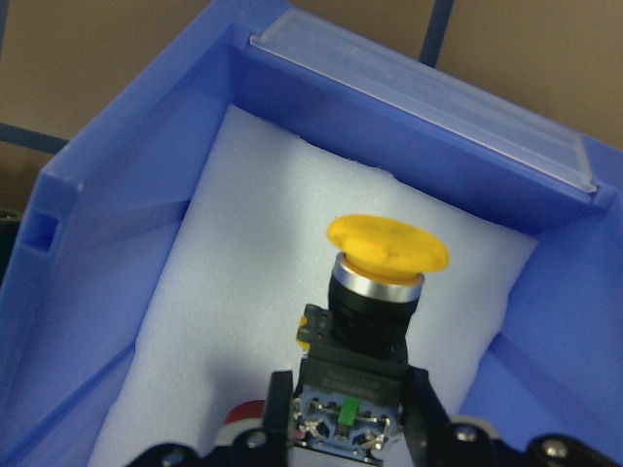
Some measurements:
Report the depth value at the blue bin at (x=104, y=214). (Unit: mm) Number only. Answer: 148
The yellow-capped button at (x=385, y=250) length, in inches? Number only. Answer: 1.6
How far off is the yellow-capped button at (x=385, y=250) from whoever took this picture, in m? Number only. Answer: 0.145
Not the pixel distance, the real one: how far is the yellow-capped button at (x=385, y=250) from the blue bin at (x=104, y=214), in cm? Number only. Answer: 9.3
